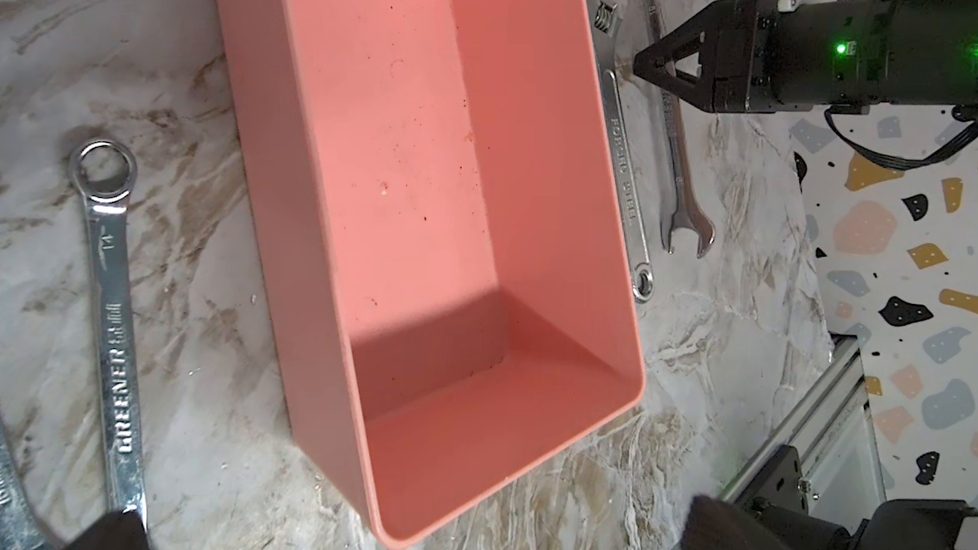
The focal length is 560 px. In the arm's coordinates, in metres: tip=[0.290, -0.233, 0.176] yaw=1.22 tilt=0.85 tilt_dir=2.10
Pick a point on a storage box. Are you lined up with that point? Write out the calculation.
Storage box: at (402, 7)
Where the gripper would land, going straight down: (178, 402)
Offset right in the picture ≈ 0.100 m
Offset up in the picture ≈ 0.184 m
Picture right, in the arm's axes = (cos(yaw), sin(yaw)) = (cos(1.22), sin(1.22)) = (0.344, 0.939)
Picture up, in the arm's axes = (-sin(yaw), cos(yaw)) = (-0.939, 0.344)
Move = offset right · picture right + offset up · picture up = 0.100 · (0.344, 0.939) + 0.184 · (-0.939, 0.344) = (-0.138, 0.157) m
New position = tip + move = (0.290, -0.233) + (-0.138, 0.157) = (0.152, -0.076) m
Length of the move = √((-0.138)² + 0.157²) = 0.209 m
Lined up (within 0.02 m)? 0.209 ≥ 0.02, so no
